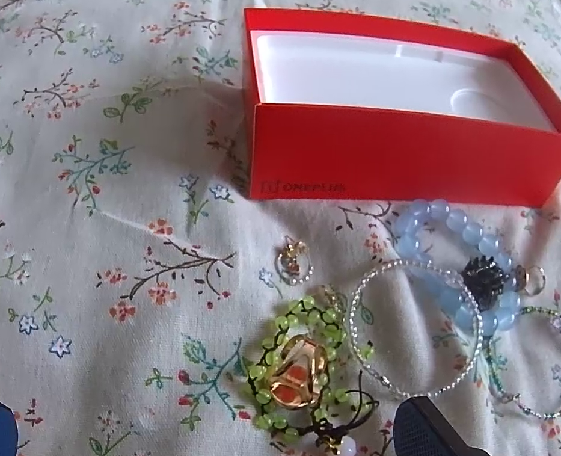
Input: Give an estimate of the distance between pixel (x=324, y=6) and pixel (x=24, y=3). (in metres)
Output: 0.280 meters
Input: I'm wondering how far pixel (x=330, y=184) is from pixel (x=301, y=211). (in metres)
Output: 0.019 meters
Input: How far does pixel (x=118, y=427) lie from the point of view of this shot? (in metres)
Output: 0.148 meters
Input: depth from camera for pixel (x=154, y=174)
(in metres)
Output: 0.217 meters
Input: Can you tell if pixel (x=324, y=6) is closer to the camera than pixel (x=301, y=211)? True or false?
Output: false
